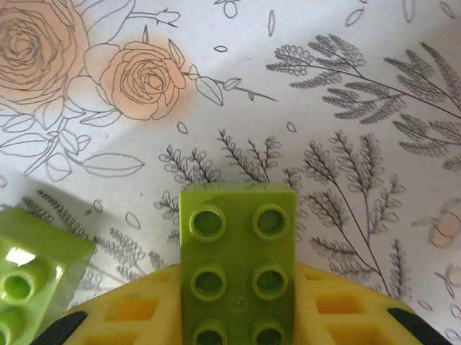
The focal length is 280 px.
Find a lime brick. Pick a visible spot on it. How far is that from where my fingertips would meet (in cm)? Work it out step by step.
Where the fingertips would meet: pixel (236, 279), depth ≈ 9.3 cm
Lime brick: pixel (238, 226), depth ≈ 7.7 cm
Forward = object depth − fingertip depth = 7.7 − 9.3 = -1.6 cm
Right of the fingertips ≈ 0.0 cm
Down from the fingertips ≈ -2.1 cm
Total distance = √(forward² + right² + down²) = √((-1.6)² + 0.0² + (-2.1)²) = 2.6 cm
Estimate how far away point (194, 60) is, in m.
0.095
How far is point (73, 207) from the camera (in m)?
0.098
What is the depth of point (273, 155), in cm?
9.8
